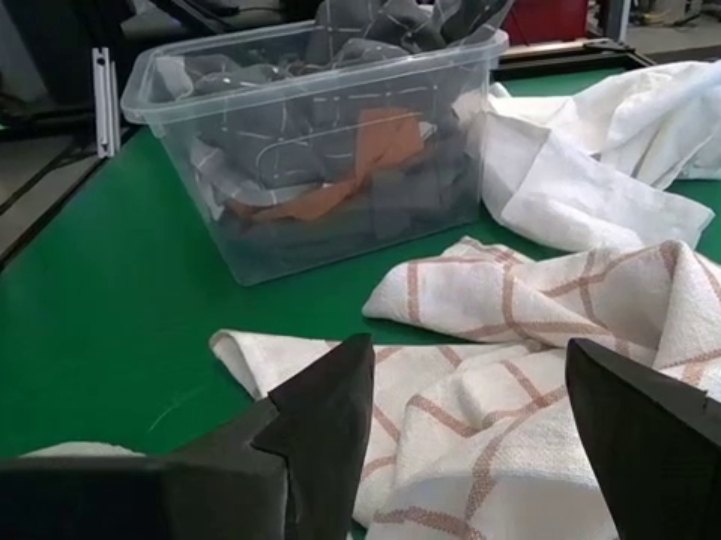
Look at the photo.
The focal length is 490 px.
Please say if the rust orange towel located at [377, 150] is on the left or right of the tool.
Left
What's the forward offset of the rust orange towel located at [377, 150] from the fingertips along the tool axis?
Approx. 26.0 cm
